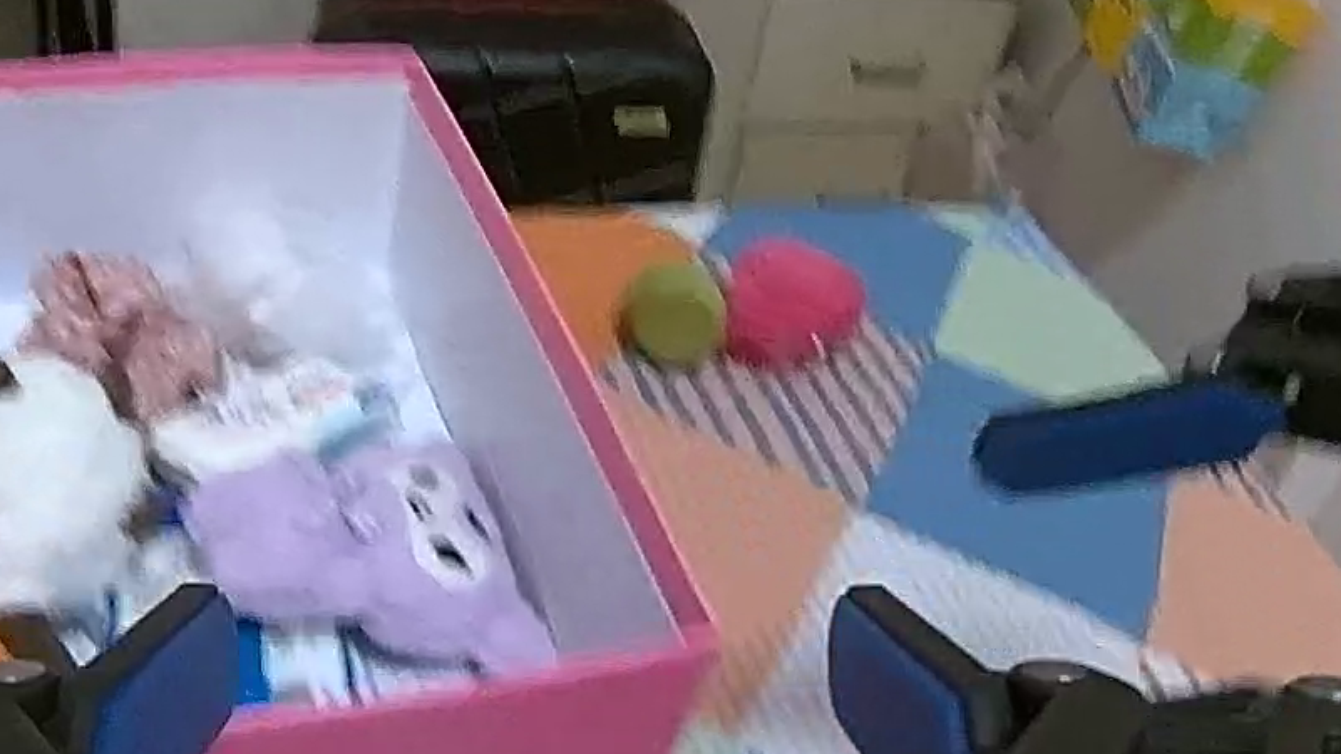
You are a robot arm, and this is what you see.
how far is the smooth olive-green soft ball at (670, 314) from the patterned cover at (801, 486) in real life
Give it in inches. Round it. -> 3 in
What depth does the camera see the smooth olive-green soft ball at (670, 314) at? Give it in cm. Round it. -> 50 cm
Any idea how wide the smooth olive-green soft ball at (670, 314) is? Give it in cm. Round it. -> 4 cm
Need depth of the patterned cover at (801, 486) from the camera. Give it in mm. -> 464 mm
